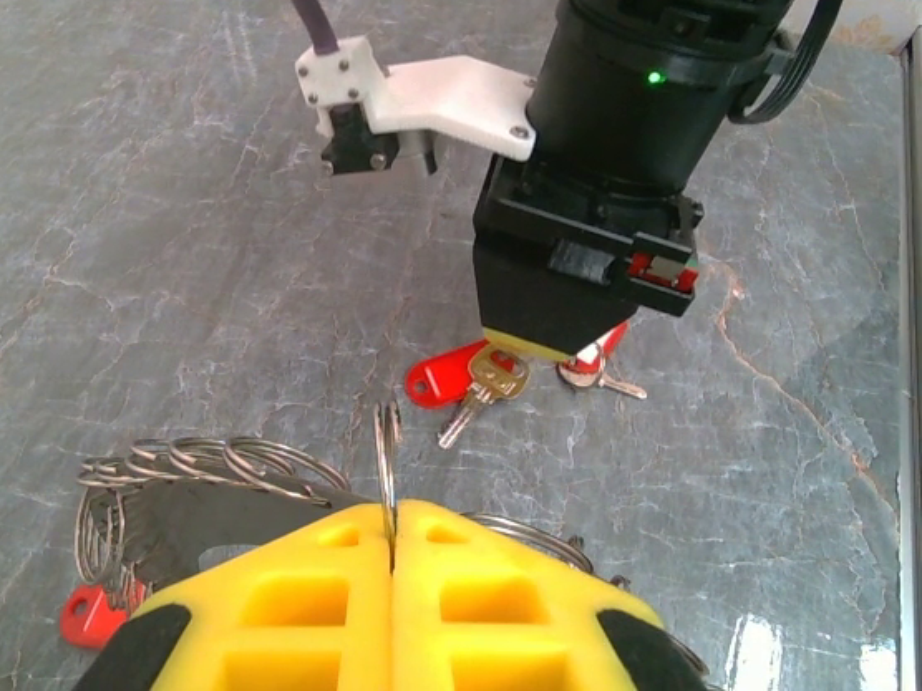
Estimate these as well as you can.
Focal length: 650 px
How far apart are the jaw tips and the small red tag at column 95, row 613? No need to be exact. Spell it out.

seventeen centimetres

